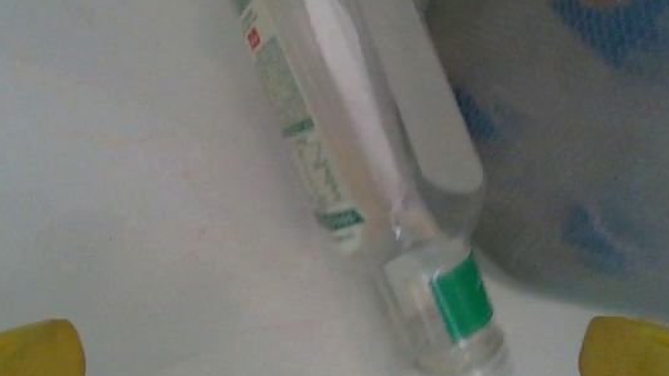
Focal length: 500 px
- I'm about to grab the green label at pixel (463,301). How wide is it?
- Approximately 0.020 metres
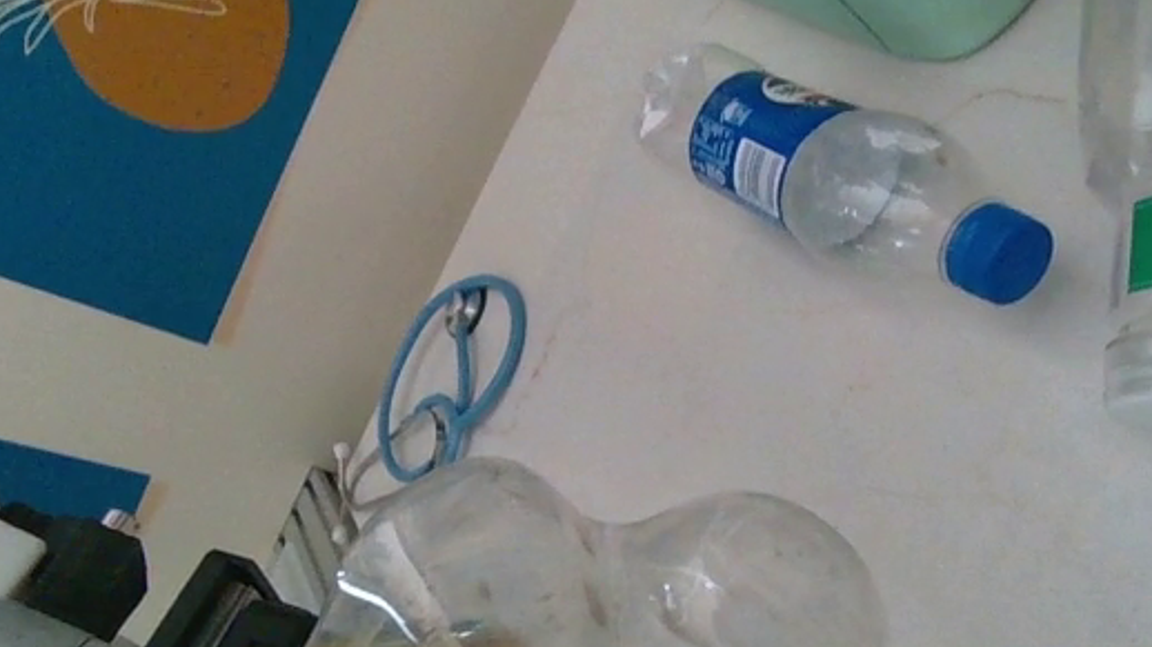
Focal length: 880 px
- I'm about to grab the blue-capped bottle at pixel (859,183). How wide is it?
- Approximately 0.059 metres
